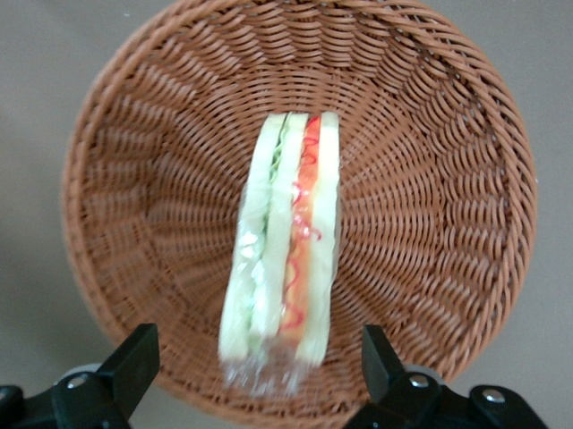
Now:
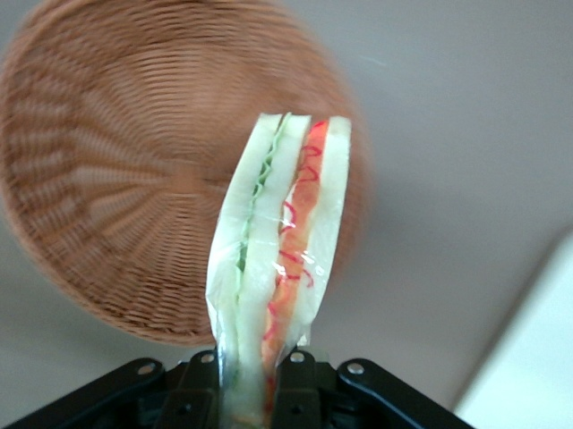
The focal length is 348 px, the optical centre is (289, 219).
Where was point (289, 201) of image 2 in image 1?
moved
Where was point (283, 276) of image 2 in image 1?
moved
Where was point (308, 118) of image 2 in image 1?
moved
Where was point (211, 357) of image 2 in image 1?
on the gripper
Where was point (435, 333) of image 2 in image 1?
out of view
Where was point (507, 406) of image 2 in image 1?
out of view
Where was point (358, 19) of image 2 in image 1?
[540, 133]
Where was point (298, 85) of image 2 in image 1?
[464, 176]
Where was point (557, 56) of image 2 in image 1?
out of view
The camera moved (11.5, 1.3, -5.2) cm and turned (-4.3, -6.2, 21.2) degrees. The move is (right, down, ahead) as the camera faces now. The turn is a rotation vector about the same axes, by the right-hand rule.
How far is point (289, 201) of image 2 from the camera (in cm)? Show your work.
In image 1: it moved, so can't triangulate
Depth by eye ≈ 13.7 cm
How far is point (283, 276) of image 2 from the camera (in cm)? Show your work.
In image 1: it moved, so can't triangulate
Depth by eye ≈ 12.5 cm
